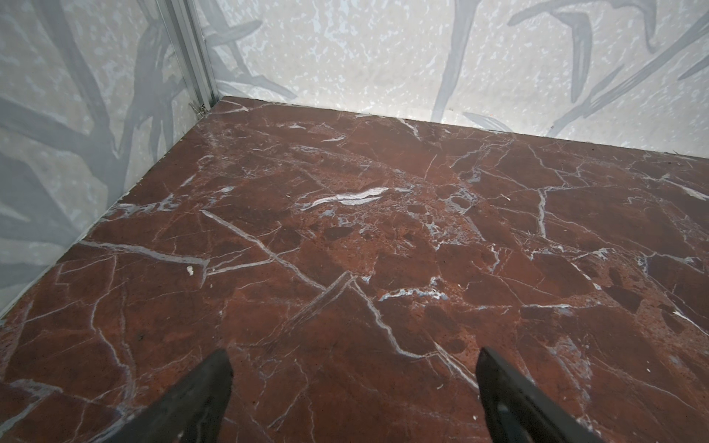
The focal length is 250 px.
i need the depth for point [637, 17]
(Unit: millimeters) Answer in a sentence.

It's 330 millimeters away.

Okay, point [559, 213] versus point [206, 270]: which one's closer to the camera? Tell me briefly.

Point [206, 270], I think.

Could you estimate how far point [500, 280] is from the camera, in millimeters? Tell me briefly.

Around 215 millimeters.

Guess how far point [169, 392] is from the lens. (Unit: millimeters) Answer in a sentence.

I'd say 72 millimeters.

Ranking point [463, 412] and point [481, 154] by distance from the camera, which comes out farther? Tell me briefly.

Point [481, 154].

